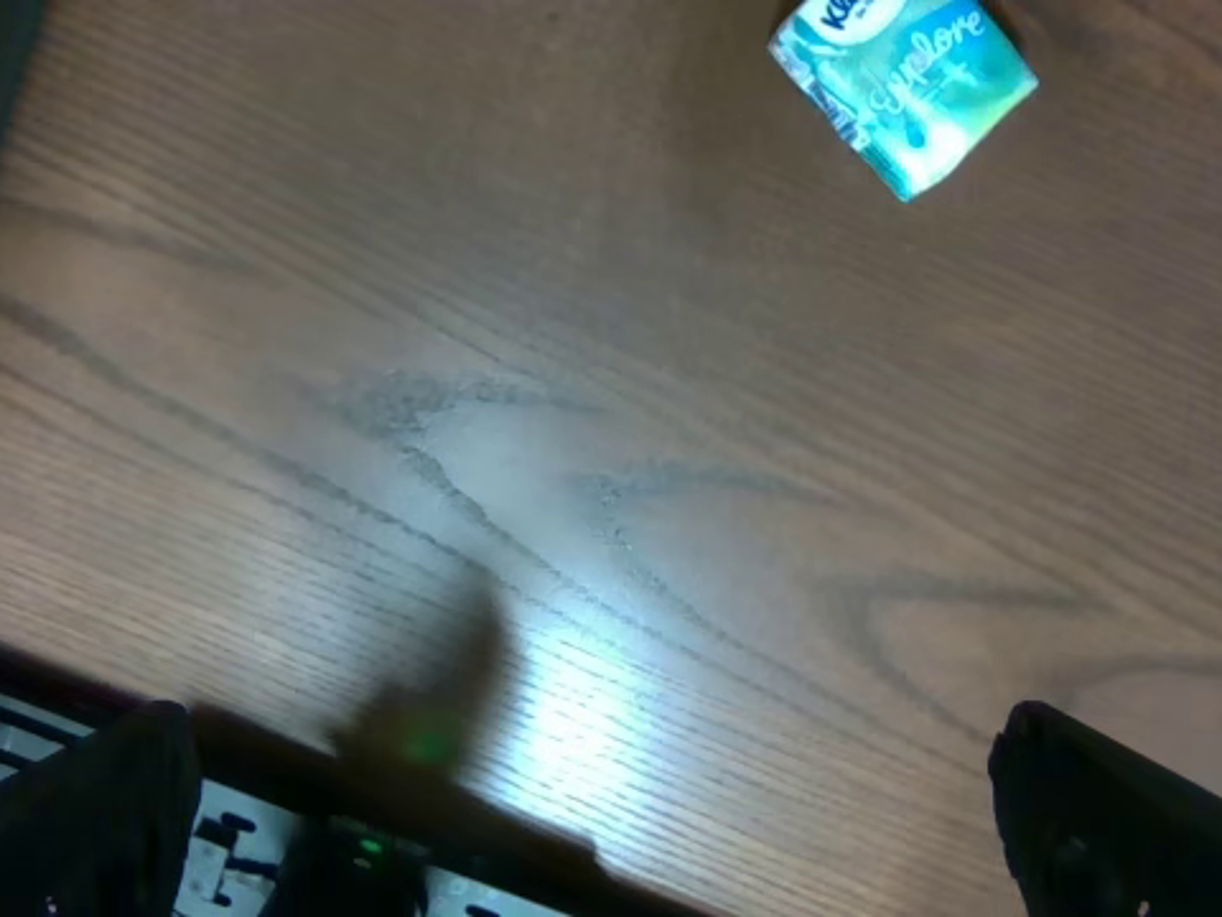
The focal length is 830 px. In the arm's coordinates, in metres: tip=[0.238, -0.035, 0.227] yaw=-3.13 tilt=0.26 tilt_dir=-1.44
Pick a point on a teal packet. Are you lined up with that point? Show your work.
Teal packet: at (912, 72)
Going straight down, the gripper lands at: (602, 424)
Offset right in the image ≈ 0.100 m
Offset up in the image ≈ 0.124 m
Image right, in the arm's axes = (cos(yaw), sin(yaw)) = (cos(-3.13), sin(-3.13)) = (-1.000, -0.012)
Image up, in the arm's axes = (-sin(yaw), cos(yaw)) = (0.012, -1.000)
Move = offset right × image right + offset up × image up = 0.100 × (-1.000, -0.012) + 0.124 × (0.012, -1.000) = (-0.099, -0.125) m
New position = tip + move = (0.238, -0.035) + (-0.099, -0.125) = (0.139, -0.160) m
Length of the move = √((-0.099)² + (-0.125)²) = 0.159 m
Lined up (within 0.02 m)? 0.159 ≥ 0.02, so no
